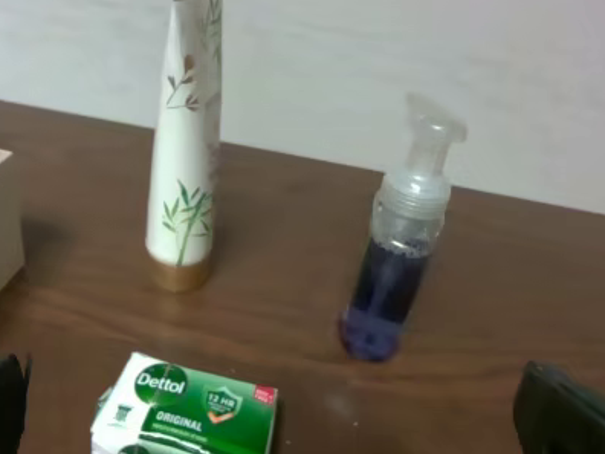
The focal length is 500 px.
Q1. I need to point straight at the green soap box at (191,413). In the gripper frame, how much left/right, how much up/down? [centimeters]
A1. Left 3.9 centimeters / down 12.2 centimeters

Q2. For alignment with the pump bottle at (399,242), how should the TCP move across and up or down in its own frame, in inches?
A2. Right 3.0 inches / down 2.5 inches

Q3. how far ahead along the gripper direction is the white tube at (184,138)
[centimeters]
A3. 23.0 centimeters

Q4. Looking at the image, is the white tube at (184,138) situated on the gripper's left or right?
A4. Left

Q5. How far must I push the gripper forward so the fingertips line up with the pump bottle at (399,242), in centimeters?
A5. 19.0 centimeters

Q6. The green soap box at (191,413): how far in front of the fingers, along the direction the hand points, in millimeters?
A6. 113 millimeters

